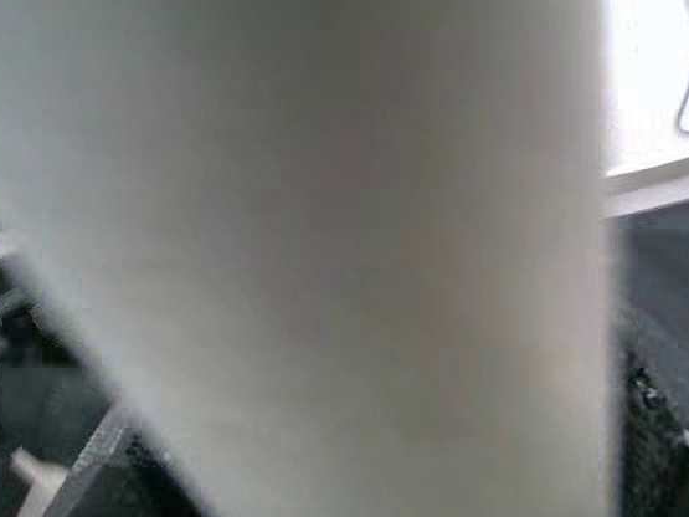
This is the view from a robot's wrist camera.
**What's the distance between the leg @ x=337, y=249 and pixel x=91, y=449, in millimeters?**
Approx. 46 mm

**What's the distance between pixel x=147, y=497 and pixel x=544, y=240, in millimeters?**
Approx. 58 mm

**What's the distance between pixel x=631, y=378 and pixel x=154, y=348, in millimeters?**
Approx. 58 mm

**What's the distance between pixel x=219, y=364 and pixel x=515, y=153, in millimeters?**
Approx. 38 mm

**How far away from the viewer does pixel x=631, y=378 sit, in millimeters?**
Approx. 62 mm

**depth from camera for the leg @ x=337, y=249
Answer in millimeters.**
Approx. 47 mm

